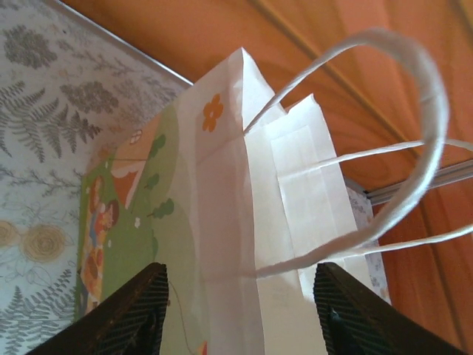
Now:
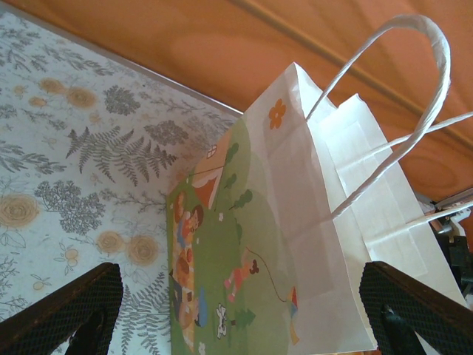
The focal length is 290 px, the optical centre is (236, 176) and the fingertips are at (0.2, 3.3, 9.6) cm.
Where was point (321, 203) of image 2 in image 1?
[246, 250]
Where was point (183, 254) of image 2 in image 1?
[93, 254]
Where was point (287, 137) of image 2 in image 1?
[219, 147]
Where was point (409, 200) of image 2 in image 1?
[348, 224]
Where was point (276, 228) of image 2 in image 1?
[195, 259]
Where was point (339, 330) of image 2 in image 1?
out of view
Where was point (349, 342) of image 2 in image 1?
out of view
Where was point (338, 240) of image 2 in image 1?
[260, 308]
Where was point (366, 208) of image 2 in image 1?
[304, 227]
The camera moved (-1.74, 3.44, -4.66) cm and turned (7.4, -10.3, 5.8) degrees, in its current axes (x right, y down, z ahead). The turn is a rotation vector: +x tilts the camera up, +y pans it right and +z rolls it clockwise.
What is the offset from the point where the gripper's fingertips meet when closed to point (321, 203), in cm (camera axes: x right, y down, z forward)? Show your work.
In image 1: (246, 250)
Lens distortion: small
Corrected for the turn = (246, 250) rotated by (-7.4, 10.3, -5.8) degrees = (311, 290)
Disparity in y = 290 - 203 = 87 px
Pixels from centre = 290 - 176 = 114 px
Depth = (focal length * move down - pixels from centre * move ahead) / disparity = (290 * 3.44 - 114 * (-4.66)) / 87 = (997.6 - (-531.24)) / 87 = 1528.84 / 87 = 17.6 cm
Right of the camera = (x - centre x) * depth / focal length = (321 - 236) * 17.6 / 290 = 5.2 cm
Down from the camera = (y - centre y) * depth / focal length = (203 - 176) * 17.6 / 290 = 1.6 cm
Offset = (right, down, depth) - fingertips = (5.2, 1.6, 17.6) - (0.2, 3.3, 9.6) = (5.0, -1.7, 8.0) cm
If I closed now, would that point be between the fingertips? no
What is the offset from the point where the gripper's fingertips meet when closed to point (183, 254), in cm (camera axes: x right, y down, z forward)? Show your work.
In image 1: (93, 254)
Lens distortion: small
Corrected for the turn = (93, 254) rotated by (-7.4, 10.3, -5.8) degrees = (158, 300)
Disparity in y = 300 - 254 = 46 px
Pixels from centre = 300 - 176 = 124 px
Depth = (focal length * move down - pixels from centre * move ahead) / disparity = (290 * 3.44 - 124 * (-4.66)) / 46 = (997.6 - (-577.84)) / 46 = 1575.44 / 46 = 34.2 cm
Right of the camera = (x - centre x) * depth / focal length = (183 - 236) * 34.2 / 290 = -6.3 cm
Down from the camera = (y - centre y) * depth / focal length = (254 - 176) * 34.2 / 290 = 9.2 cm
Offset = (right, down, depth) - fingertips = (-6.3, 9.2, 34.2) - (0.2, 3.3, 9.6) = (-6.5, 5.9, 24.6) cm
If I closed now, would that point be between the fingertips? no
